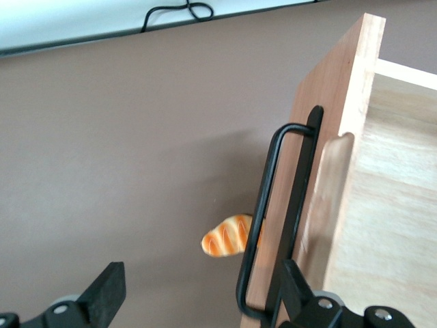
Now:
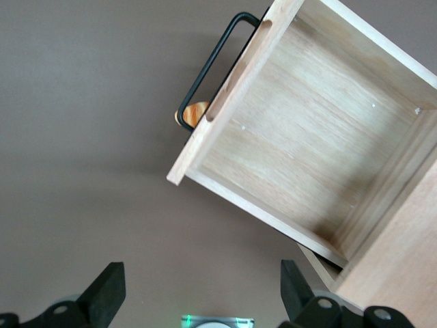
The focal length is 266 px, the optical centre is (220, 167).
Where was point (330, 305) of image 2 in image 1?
on the gripper
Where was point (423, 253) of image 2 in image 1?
out of view
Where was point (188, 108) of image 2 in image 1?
[217, 230]
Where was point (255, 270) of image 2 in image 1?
out of view
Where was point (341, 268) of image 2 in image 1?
out of view
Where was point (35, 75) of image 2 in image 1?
[22, 251]
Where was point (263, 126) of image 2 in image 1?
[349, 251]
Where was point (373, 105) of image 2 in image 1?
out of view
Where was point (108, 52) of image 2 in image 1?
[104, 194]
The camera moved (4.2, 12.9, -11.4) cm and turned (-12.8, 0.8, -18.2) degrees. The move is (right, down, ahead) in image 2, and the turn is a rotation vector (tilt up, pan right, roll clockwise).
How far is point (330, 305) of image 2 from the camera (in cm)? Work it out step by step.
Match in image 1: it moves with the camera, so can't triangulate
Depth: about 10.0 cm
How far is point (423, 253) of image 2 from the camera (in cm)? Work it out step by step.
Match in image 1: out of view, so can't triangulate
Depth: about 33.4 cm
